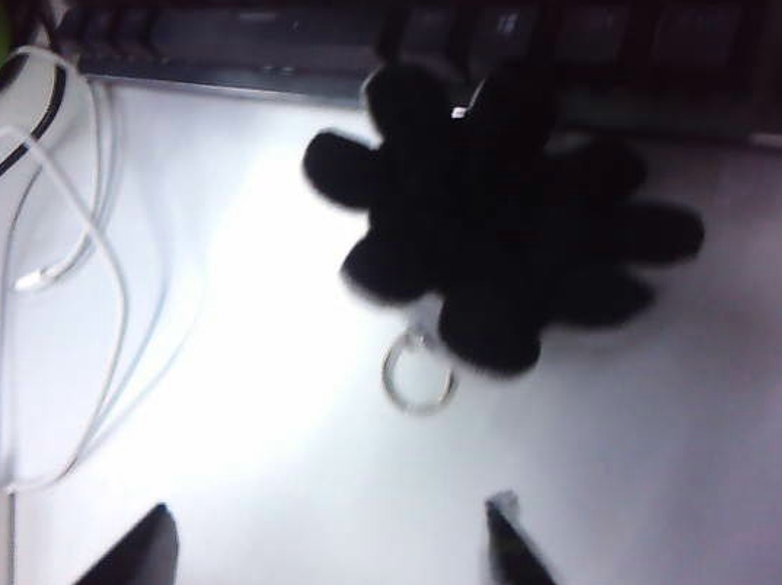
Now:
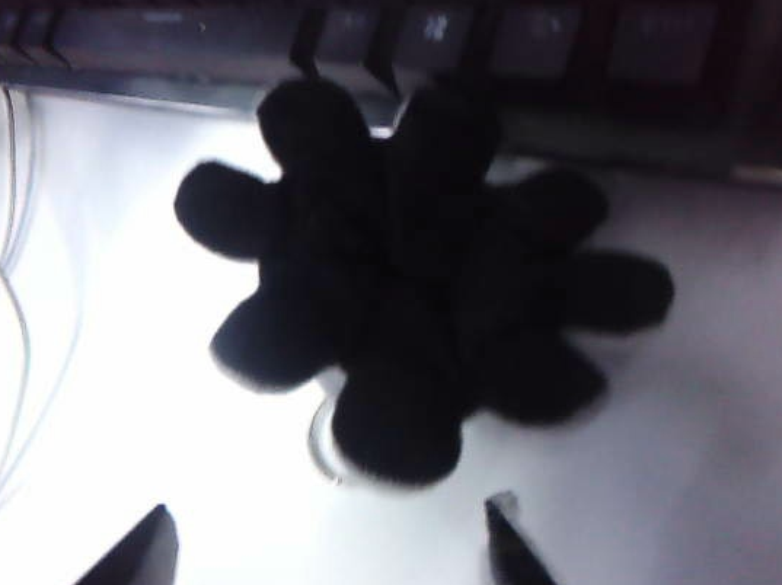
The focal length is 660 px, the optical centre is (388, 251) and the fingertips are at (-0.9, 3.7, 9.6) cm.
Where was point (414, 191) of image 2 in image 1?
[491, 156]
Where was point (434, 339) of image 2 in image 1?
[513, 270]
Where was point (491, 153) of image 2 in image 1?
[551, 127]
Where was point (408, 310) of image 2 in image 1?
[491, 248]
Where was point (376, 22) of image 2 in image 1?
[453, 19]
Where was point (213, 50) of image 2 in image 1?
[302, 44]
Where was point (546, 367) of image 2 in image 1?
[606, 287]
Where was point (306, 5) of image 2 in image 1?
[389, 6]
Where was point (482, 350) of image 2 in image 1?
[552, 277]
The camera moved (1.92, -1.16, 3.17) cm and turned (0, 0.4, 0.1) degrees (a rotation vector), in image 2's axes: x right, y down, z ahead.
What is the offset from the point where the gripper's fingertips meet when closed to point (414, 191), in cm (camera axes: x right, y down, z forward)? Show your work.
Same point in image 1: (491, 156)
Lens distortion: small
With the camera's turn undone = (491, 156) rotated by (0, -0.4, -0.1) degrees = (486, 156)
Disparity in x = 486 − 414 = 72 px
Pixels from centre = 486 − 388 = 98 px
Depth = (focal length × move right − pixels from centre × move ahead) / disparity = (660 × 1.92 − 98 × 3.17) / 72 = (1267.2 − 310.66) / 72 = 956.54 / 72 = 13.3 cm
Right of the camera = (x − centre x) × depth / focal length = (414 − 388) × 13.3 / 660 = 0.5 cm
Down from the camera = (y − centre y) × depth / focal length = (191 − 251) × 13.3 / 660 = -1.2 cm
From the fingertips = (right, down, depth) − fingertips = (0.5, -1.2, 13.3) − (-0.9, 3.7, 9.6) = (1.4, -4.9, 3.7) cm
Between the fingers? no
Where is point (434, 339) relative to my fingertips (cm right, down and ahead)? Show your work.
Same point in image 1: (513, 270)
Lens distortion: small
With the camera's turn undone = (513, 270) rotated by (0, -0.4, -0.1) degrees = (508, 270)
Disparity in x = 508 − 434 = 74 px
Pixels from centre = 508 − 388 = 120 px
Depth = (focal length × move right − pixels from centre × move ahead) / disparity = (660 × 1.92 − 120 × 3.17) / 74 = (1267.2 − 380.4) / 74 = 886.8 / 74 = 12.0 cm
Right of the camera = (x − centre x) × depth / focal length = (434 − 388) × 12.0 / 660 = 0.8 cm
Down from the camera = (y − centre y) × depth / focal length = (339 − 251) × 12.0 / 660 = 1.6 cm
From the fingertips = (right, down, depth) − fingertips = (0.8, 1.6, 12.0) − (-0.9, 3.7, 9.6) = (1.7, -2.1, 2.4) cm
Between the fingers? no
